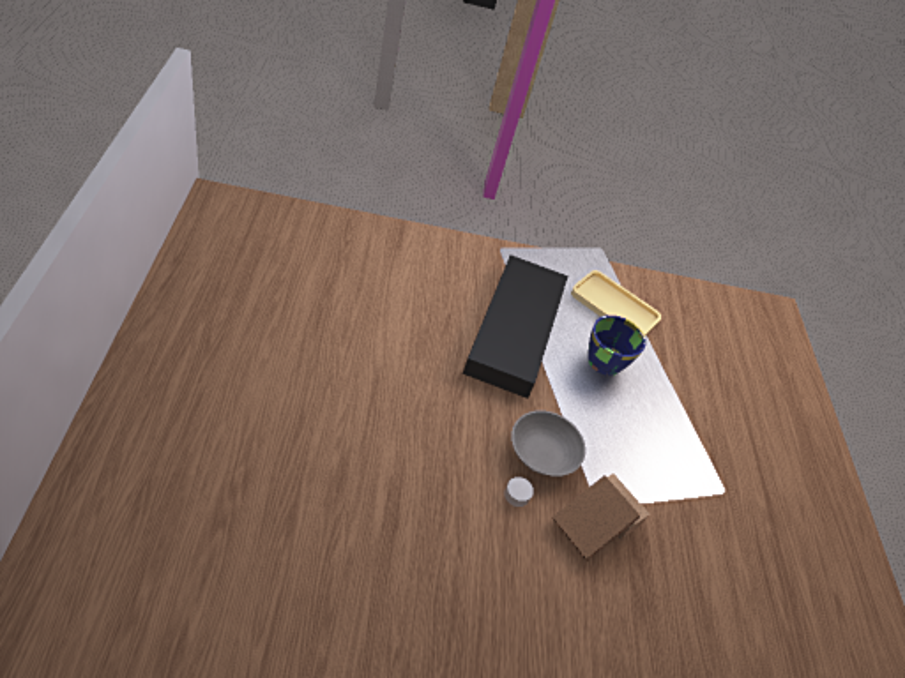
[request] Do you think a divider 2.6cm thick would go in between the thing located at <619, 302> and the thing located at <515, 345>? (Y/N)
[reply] N.
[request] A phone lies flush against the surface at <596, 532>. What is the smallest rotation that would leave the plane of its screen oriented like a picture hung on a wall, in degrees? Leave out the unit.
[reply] 63
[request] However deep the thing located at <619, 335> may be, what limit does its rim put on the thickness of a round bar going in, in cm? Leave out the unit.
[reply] 7.7
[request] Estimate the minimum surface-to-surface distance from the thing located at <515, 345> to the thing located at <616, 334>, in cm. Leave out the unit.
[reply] 5.9
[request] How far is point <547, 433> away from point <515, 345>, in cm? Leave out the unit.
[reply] 14.2
